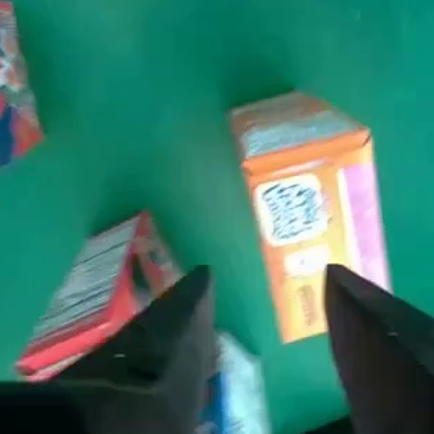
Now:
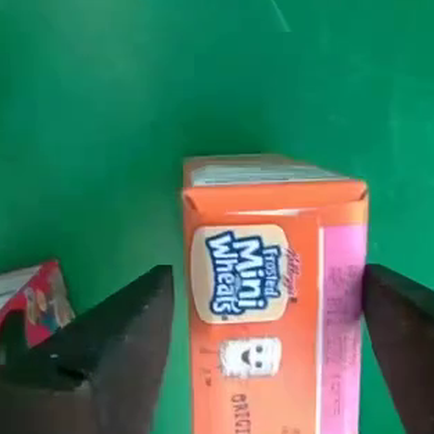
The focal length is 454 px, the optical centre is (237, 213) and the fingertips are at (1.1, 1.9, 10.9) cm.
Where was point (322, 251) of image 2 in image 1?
[344, 185]
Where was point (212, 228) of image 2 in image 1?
[266, 184]
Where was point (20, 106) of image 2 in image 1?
[90, 93]
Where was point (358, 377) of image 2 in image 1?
[382, 261]
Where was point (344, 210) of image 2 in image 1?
[353, 155]
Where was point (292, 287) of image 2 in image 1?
[327, 212]
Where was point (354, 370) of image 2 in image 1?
[378, 257]
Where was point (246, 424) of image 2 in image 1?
[310, 305]
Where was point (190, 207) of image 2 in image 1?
[248, 173]
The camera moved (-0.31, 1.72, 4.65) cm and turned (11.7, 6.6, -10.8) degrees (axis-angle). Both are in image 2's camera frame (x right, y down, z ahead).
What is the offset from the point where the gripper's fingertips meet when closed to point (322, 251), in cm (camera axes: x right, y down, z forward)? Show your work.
In image 1: (344, 185)
Lens distortion: small
With the camera's turn undone = (344, 185) rotated by (-11.7, -6.6, 10.8) degrees = (286, 293)
Disparity in y = 293 - 251 = 42 px
Pixels from centre = 293 - 213 = 80 px
Depth = (focal length * move down - pixels from centre * move ahead) / disparity = (454 * 1.72 - 80 * 4.65) / 42 = (780.88 - 372) / 42 = 408.88 / 42 = 9.7 cm
Right of the camera = (x - centre x) * depth / focal length = (322 - 237) * 9.7 / 454 = 1.8 cm
Down from the camera = (y - centre y) * depth / focal length = (251 - 213) * 9.7 / 454 = 0.8 cm
From the fingertips = (right, down, depth) - fingertips = (1.8, 0.8, 9.7) - (1.1, 1.9, 10.9) = (0.7, -1.1, -1.2) cm
Would closing now pinch that exact spot? maybe
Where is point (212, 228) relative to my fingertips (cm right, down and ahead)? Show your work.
In image 1: (266, 184)
Lens distortion: small
With the camera's turn undone = (266, 184) rotated by (-11.7, -6.6, 10.8) degrees = (210, 278)
Disparity in y = 278 - 228 = 50 px
Pixels from centre = 278 - 213 = 65 px
Depth = (focal length * move down - pixels from centre * move ahead) / disparity = (454 * 1.72 - 65 * 4.65) / 50 = (780.88 - 302.25) / 50 = 478.63 / 50 = 9.6 cm
Right of the camera = (x - centre x) * depth / focal length = (212 - 237) * 9.6 / 454 = -0.5 cm
Down from the camera = (y - centre y) * depth / focal length = (228 - 213) * 9.6 / 454 = 0.3 cm
From the fingertips = (right, down, depth) - fingertips = (-0.5, 0.3, 9.6) - (1.1, 1.9, 10.9) = (-1.6, -1.6, -1.3) cm
Would closing now pinch that exact spot? no
